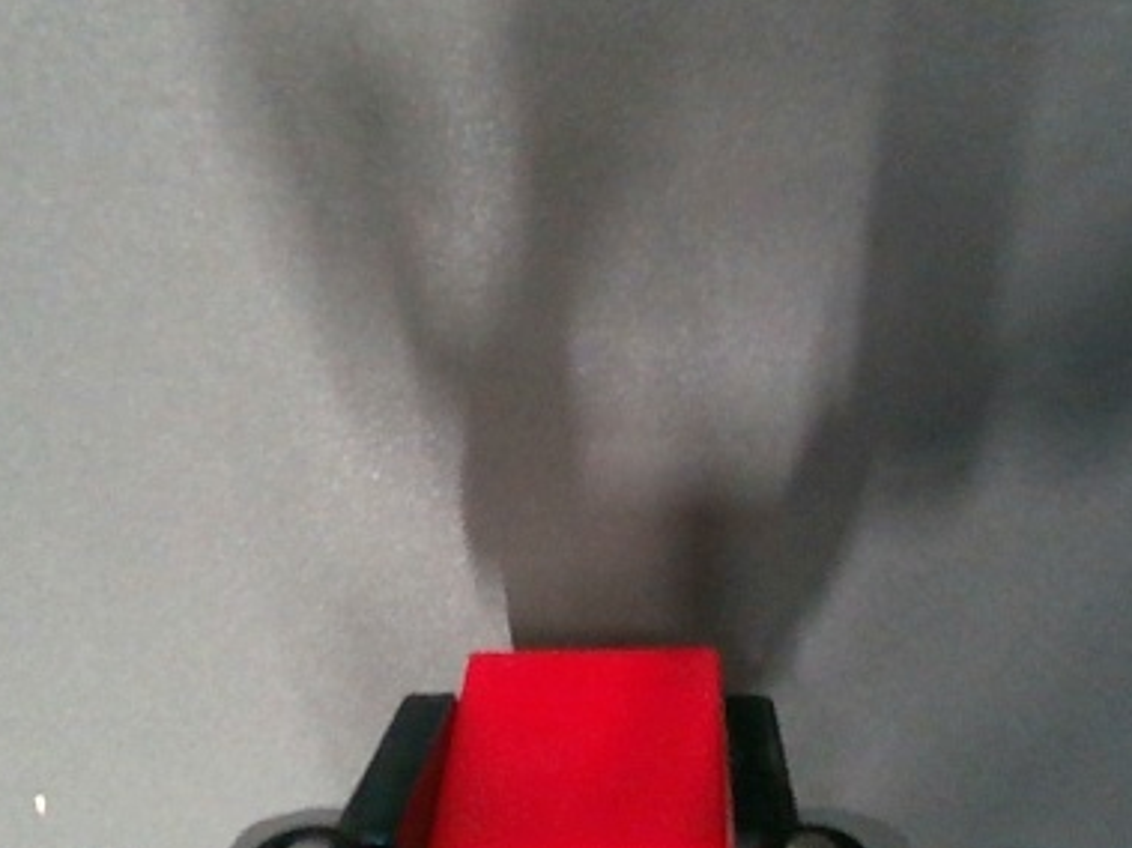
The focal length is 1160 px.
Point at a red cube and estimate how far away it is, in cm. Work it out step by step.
Location: (580, 837)
Opposite edges: (431, 846), (732, 839)
Size in pixels = sqrt((732 - 431)**2 + (846 - 839)**2) = 301 px
Physical size ~ 3.4 cm
Distance from the camera = focal length * physical size / size in pixels = 1160 * 3.4 / 301 = 13.1 cm
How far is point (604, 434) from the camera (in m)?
0.155
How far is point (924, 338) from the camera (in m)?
0.146
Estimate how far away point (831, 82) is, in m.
0.129
